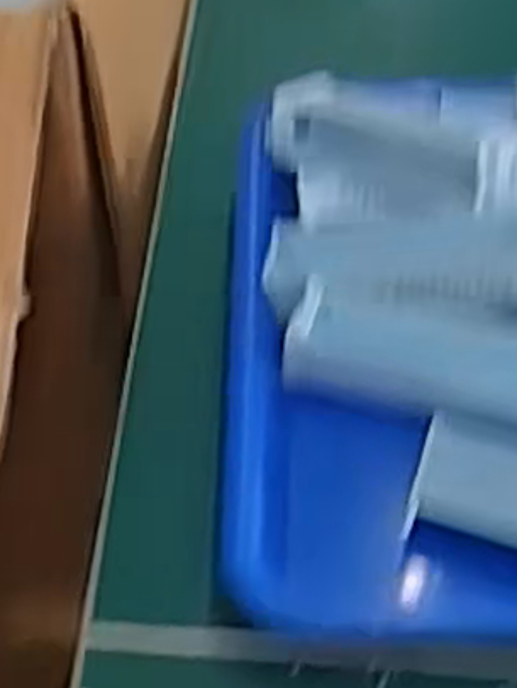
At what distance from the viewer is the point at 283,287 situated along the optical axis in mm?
459

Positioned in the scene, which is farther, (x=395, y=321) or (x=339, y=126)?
(x=339, y=126)

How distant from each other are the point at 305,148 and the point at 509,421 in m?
0.145

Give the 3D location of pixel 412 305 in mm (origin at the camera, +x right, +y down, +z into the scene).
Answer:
(53, -13, 449)

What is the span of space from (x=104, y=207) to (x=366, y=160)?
4.31 inches

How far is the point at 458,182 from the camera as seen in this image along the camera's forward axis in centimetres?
46.4

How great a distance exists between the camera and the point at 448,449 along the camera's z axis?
0.417 meters

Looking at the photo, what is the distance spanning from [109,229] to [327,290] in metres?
0.117

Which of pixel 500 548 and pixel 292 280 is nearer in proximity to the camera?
pixel 500 548

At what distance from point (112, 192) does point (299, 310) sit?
0.382 ft

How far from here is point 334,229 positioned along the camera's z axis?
479 mm

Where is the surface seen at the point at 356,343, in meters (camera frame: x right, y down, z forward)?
(0.034, 0.000, 0.447)

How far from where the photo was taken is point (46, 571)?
2.429 feet

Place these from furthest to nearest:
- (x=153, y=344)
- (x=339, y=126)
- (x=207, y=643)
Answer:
(x=153, y=344) → (x=339, y=126) → (x=207, y=643)

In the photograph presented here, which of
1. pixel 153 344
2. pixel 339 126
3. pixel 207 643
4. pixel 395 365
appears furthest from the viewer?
pixel 153 344

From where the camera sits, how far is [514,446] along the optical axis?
42.0cm

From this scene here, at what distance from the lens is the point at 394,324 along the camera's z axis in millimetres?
450

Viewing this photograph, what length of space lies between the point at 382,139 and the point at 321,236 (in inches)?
1.84

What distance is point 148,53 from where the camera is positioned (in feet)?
2.146

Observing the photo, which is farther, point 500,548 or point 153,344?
point 153,344

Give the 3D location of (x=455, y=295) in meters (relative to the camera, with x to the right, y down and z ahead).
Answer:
(0.067, -0.016, 0.446)

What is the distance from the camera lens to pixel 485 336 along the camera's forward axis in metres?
0.441

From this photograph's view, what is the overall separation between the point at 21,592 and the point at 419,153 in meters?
0.392
